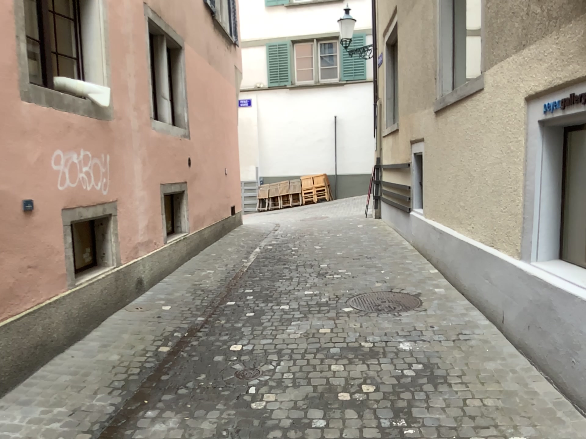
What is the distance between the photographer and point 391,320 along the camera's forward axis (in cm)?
427

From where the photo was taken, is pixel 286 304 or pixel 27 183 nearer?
pixel 27 183

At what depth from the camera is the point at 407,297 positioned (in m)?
4.87

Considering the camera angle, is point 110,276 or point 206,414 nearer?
point 206,414

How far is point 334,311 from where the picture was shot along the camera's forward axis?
463 centimetres

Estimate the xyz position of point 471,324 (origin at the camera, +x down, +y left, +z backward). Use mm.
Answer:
(874, -1526, -4035)

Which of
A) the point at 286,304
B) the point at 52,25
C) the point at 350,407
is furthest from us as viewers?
the point at 286,304

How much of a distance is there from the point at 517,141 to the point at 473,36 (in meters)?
1.48

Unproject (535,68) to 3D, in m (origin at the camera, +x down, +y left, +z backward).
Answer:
(-1.03, -1.68, -3.29)

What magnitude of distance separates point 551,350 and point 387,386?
105 centimetres

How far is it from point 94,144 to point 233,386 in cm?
254

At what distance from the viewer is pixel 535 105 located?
3.25 meters

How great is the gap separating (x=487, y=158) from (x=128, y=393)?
11.2 feet

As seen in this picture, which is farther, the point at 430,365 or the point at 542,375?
the point at 430,365

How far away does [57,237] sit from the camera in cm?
374

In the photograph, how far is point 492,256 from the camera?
13.3 ft

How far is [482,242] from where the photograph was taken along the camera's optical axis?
14.3 ft

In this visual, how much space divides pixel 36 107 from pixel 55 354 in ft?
6.07

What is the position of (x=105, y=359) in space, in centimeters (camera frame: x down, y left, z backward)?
(107, 140, -371)

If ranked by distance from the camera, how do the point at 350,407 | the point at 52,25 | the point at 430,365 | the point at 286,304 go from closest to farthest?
the point at 350,407, the point at 430,365, the point at 52,25, the point at 286,304

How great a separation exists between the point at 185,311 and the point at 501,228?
3.04 m

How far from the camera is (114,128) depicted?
192 inches

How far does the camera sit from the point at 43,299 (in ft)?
11.8
